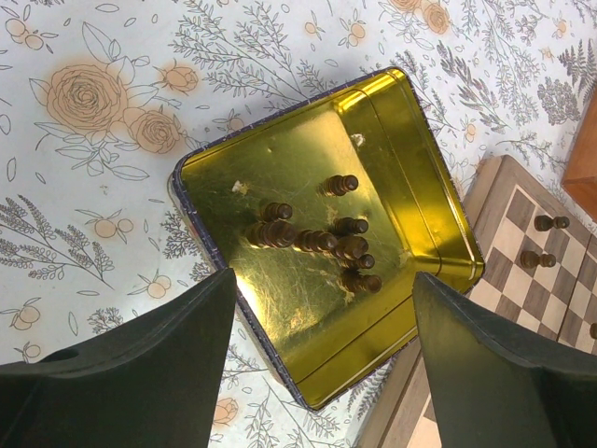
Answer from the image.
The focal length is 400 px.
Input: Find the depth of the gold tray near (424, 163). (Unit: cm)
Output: 28.6
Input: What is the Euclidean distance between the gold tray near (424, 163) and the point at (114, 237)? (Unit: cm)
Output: 21.2
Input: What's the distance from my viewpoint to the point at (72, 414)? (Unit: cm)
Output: 5.8
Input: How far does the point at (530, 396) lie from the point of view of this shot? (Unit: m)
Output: 0.061
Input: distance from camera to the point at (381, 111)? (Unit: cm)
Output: 29.1
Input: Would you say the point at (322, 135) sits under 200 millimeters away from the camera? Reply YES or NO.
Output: NO.
